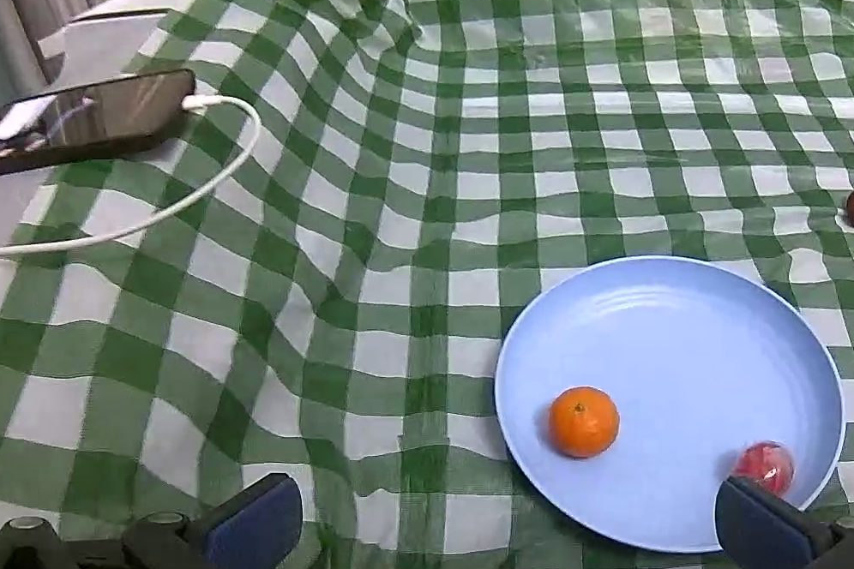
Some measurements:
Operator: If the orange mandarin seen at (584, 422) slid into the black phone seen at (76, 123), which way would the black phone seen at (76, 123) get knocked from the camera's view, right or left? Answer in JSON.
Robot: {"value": "left"}
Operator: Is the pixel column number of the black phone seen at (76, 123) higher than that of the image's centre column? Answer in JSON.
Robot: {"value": "no"}
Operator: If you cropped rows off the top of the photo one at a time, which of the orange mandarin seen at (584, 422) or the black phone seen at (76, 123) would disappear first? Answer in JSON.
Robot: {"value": "the black phone"}
